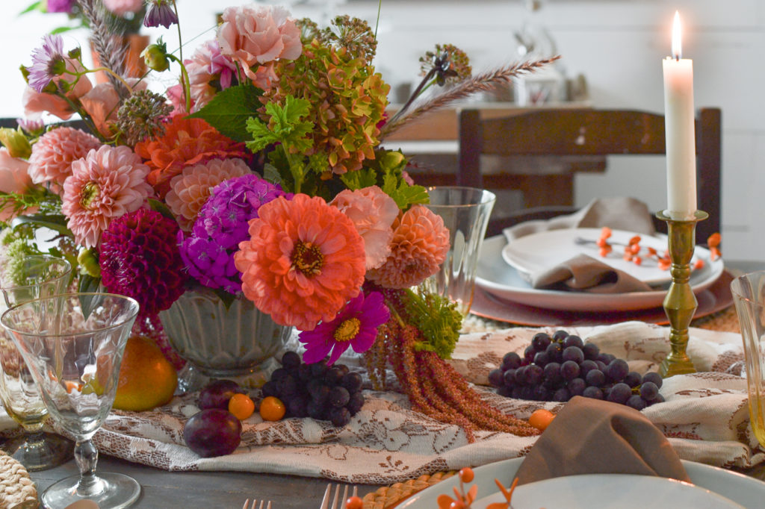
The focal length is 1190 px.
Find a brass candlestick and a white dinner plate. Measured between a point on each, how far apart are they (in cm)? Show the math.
Brass candlestick: pixel (679, 291), depth ~ 110.1 cm
White dinner plate: pixel (563, 298), depth ~ 129.5 cm
Difference in the image plane ~ 8.0 cm
Depth difference = 129.5 - 110.1 = 19.4 cm
Total distance = sqrt(difference in the image plane**2 + depth difference**2) = sqrt(8.0**2 + 19.4**2) = 21.0 cm
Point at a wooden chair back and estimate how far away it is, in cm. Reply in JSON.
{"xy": [587, 145], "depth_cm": 192.6}
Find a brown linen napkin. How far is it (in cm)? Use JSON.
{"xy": [600, 445], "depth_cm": 92.6}
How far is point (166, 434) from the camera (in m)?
1.05
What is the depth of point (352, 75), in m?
0.99
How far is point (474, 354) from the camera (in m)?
1.17
